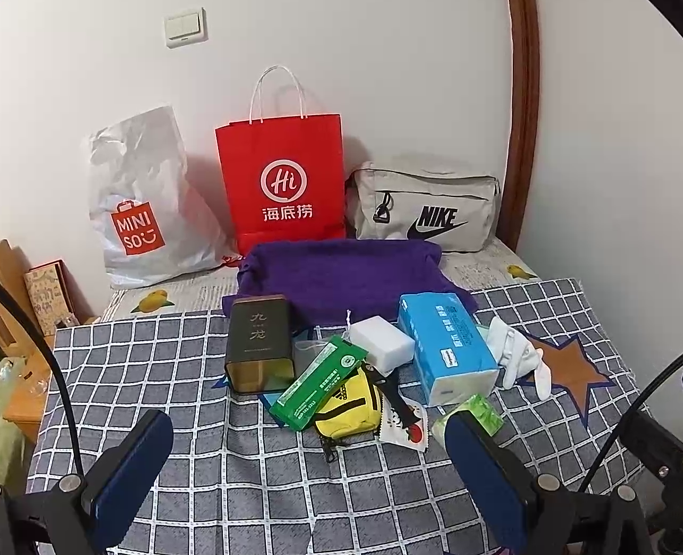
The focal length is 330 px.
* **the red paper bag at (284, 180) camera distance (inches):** 23.2
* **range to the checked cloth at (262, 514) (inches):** 9.4
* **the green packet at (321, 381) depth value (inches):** 14.2
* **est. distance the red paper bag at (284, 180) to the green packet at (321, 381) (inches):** 15.3
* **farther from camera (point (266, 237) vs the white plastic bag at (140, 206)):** point (266, 237)
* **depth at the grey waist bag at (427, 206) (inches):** 25.4
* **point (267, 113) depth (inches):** 25.1
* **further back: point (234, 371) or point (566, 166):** point (566, 166)
